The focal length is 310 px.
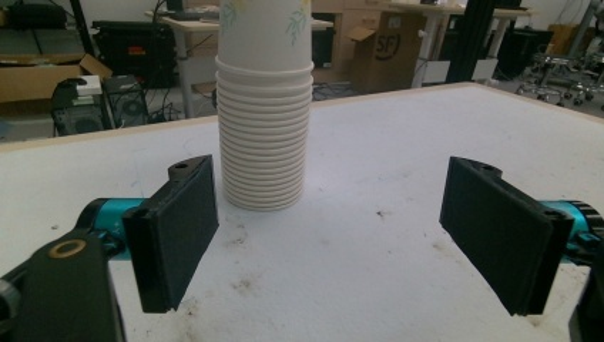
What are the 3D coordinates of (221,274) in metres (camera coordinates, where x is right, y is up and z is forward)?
(-0.052, -0.066, 0.198)

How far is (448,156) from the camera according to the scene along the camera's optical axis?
360 millimetres

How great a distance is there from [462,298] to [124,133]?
14.88 inches

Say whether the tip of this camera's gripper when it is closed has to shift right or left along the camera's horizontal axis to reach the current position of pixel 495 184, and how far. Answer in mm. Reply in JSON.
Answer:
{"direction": "right", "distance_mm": 42}

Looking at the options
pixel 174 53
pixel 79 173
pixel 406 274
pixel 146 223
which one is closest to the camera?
pixel 146 223

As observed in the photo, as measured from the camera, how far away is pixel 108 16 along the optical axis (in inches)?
92.56

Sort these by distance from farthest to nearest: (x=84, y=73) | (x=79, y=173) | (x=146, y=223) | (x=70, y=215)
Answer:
1. (x=84, y=73)
2. (x=79, y=173)
3. (x=70, y=215)
4. (x=146, y=223)

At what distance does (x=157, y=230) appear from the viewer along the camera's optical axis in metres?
0.068

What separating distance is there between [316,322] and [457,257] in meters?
0.117

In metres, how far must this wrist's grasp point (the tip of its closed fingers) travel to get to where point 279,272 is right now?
0.109

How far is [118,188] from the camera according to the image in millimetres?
271

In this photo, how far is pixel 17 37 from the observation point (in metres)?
2.186

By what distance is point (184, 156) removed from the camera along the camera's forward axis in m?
0.327

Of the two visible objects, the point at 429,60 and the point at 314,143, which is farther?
the point at 429,60

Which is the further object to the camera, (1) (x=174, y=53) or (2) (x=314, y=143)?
(1) (x=174, y=53)

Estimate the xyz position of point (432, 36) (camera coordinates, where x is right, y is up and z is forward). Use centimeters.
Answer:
(89.9, 92.9, 212.5)

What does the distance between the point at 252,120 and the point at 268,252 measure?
9.3 centimetres

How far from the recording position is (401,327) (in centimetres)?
17.3

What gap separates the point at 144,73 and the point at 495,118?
2.608 metres

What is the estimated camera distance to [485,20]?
1.260 meters

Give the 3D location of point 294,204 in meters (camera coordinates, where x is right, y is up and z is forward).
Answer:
(-0.007, -0.029, 0.265)

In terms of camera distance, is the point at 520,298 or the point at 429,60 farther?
the point at 429,60

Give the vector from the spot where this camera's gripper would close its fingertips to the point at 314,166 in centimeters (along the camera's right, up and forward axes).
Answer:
(0.3, 1.2, 21.0)

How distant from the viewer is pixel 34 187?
0.265 metres

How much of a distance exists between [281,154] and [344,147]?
146 mm

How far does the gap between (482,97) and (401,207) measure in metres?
0.435

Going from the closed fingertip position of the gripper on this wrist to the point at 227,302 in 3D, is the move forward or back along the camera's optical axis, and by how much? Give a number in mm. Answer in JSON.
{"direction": "forward", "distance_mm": 67}
